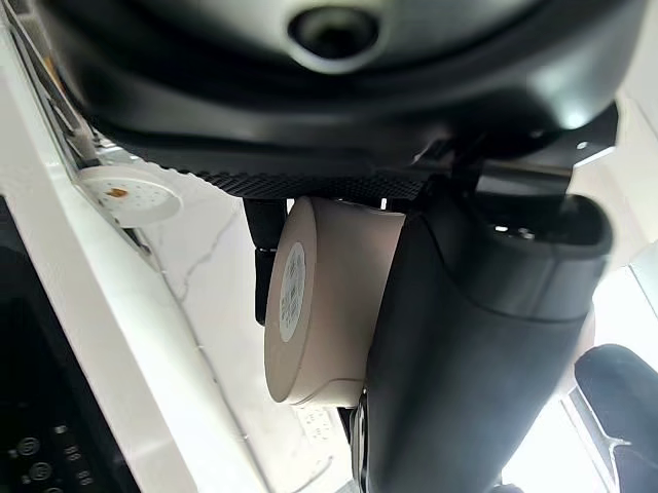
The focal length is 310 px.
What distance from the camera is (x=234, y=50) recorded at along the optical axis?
4.6 cm

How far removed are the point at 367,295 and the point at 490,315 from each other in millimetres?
36

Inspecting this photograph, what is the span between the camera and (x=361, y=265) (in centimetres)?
8.6

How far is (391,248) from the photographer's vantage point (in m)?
0.088

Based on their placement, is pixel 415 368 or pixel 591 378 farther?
pixel 591 378

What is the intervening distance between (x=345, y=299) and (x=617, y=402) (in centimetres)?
9.1

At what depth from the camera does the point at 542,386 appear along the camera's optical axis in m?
0.059

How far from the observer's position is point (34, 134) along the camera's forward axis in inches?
11.01

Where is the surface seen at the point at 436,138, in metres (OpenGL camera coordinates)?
(0.016, 0.021, -0.055)

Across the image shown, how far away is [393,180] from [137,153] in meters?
0.061

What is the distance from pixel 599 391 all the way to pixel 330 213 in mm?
103

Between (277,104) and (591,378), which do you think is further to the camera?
(591,378)

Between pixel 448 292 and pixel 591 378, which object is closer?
pixel 448 292

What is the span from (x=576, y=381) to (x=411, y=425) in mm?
80

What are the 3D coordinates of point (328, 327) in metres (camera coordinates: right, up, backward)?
(-0.004, -0.018, -0.082)

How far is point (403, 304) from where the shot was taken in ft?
0.218

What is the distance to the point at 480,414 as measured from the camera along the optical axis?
6.2 cm

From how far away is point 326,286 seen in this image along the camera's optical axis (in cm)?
8.3

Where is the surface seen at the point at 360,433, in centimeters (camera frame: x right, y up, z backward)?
(0.4, -4.6, -8.3)

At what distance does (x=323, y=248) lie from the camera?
0.085 meters
